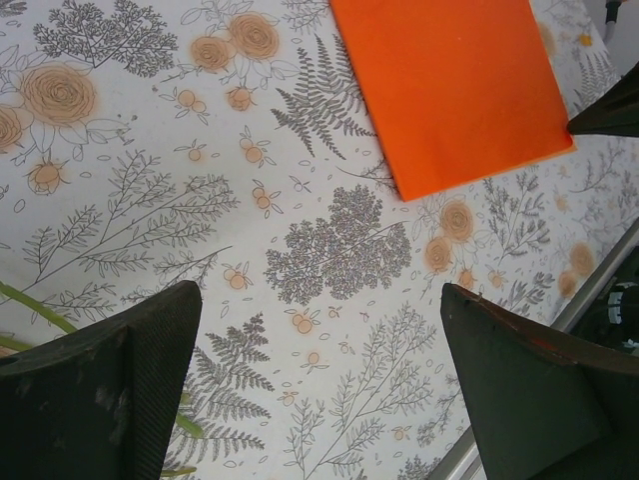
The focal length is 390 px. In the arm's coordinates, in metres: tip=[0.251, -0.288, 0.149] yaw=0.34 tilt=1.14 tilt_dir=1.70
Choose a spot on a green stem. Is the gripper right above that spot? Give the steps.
Green stem: pixel (58, 320)
Going straight down, the gripper lands at: (239, 307)
Offset right in the picture ≈ -0.107 m
Offset up in the picture ≈ -0.011 m
Picture right, in the arm's axes = (cos(yaw), sin(yaw)) = (cos(0.34), sin(0.34)) = (0.943, 0.333)
Picture up, in the arm's axes = (-sin(yaw), cos(yaw)) = (-0.333, 0.943)
Move = offset right × picture right + offset up × picture up = -0.107 × (0.943, 0.333) + (-0.011) × (-0.333, 0.943) = (-0.097, -0.046) m
Goal = tip + move = (0.251, -0.288) + (-0.097, -0.046) = (0.154, -0.334) m
Length of the move = √((-0.097)² + (-0.046)²) = 0.107 m
Lined up (within 0.02 m)? 0.107 ≥ 0.02, so no
